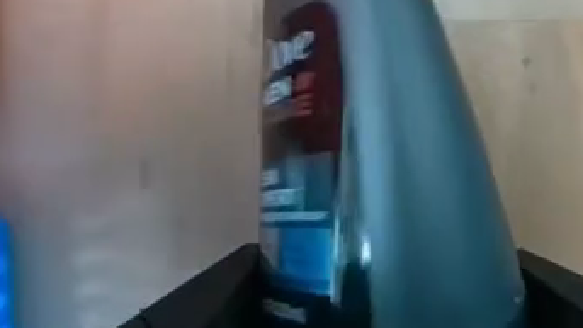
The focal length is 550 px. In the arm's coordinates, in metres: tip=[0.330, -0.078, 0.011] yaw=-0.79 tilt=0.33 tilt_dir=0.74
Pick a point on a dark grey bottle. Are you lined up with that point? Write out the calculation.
Dark grey bottle: at (371, 186)
Going straight down, the gripper lands at: (385, 269)
Offset right in the image ≈ -0.006 m
Offset up in the image ≈ 0.018 m
Image right, in the arm's axes = (cos(yaw), sin(yaw)) = (cos(-0.79), sin(-0.79)) = (0.704, -0.710)
Image up, in the arm's axes = (-sin(yaw), cos(yaw)) = (0.710, 0.704)
Move = offset right × image right + offset up × image up = -0.006 × (0.704, -0.710) + 0.018 × (0.710, 0.704) = (0.009, 0.017) m
Target = tip + move = (0.330, -0.078) + (0.009, 0.017) = (0.339, -0.061) m
Length of the move = √(0.009² + 0.017²) = 0.019 m
Lined up (within 0.02 m)? 0.019 < 0.02, so yes
